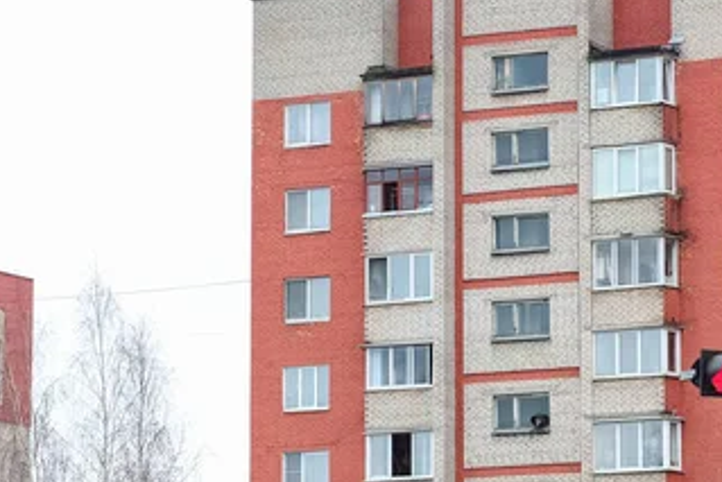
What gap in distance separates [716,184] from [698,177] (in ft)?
1.75

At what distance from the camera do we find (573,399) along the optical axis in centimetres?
7919

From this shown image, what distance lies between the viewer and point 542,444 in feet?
261

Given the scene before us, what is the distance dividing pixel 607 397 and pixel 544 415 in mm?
1838

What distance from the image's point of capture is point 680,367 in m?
78.3

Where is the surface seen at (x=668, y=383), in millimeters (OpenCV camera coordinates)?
(7748, 3589, 78156)

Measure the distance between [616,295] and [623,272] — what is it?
61 centimetres

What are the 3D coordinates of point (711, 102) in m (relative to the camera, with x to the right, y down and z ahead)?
(8.88, -3.50, 78.65)

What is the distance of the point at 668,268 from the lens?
78.5 m

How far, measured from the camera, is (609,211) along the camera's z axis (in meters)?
79.2

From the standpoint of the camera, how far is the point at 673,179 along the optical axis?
78.8 meters

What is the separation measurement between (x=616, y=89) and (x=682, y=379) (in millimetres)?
7592

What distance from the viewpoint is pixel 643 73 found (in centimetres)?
7888

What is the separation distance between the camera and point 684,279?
7862 cm

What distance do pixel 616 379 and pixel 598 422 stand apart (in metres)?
1.18

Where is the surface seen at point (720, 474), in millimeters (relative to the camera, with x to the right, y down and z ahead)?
(8964, 5807, 77297)

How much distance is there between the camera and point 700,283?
257 feet

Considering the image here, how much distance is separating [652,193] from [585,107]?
9.92 ft
